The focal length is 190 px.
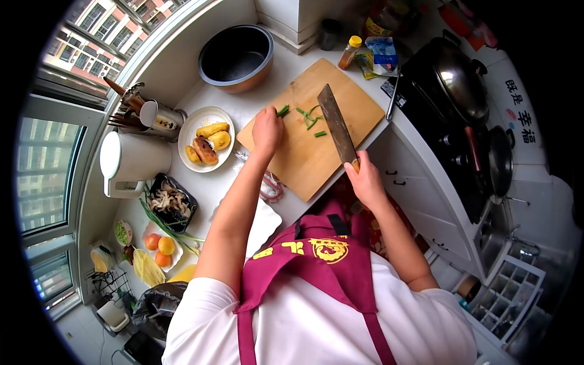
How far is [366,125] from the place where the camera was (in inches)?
20.65

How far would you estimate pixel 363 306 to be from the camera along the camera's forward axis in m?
0.19

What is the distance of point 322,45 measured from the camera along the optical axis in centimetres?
51.2

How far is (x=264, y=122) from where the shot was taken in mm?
439

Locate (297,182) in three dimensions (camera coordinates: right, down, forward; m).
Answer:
(-0.017, 0.003, 0.520)

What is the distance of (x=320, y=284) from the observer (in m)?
0.23

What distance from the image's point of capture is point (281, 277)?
0.25 m

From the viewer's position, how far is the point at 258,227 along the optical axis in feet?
1.75

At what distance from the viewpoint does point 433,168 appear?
585 millimetres

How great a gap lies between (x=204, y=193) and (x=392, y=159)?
0.81 meters

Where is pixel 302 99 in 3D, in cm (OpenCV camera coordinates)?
(-0.1, -24.0, 51.5)

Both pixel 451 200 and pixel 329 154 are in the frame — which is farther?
pixel 451 200

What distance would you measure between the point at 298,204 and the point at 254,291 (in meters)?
0.34

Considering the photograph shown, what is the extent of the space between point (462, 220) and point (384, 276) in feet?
2.30

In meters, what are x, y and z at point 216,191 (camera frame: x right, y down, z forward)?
(-0.269, 0.031, 0.535)

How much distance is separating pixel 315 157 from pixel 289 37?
0.41m

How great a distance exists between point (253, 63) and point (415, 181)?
0.84 metres

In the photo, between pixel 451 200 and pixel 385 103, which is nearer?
pixel 385 103

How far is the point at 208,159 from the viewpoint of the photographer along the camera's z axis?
1.617ft

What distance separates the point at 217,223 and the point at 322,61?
0.55m
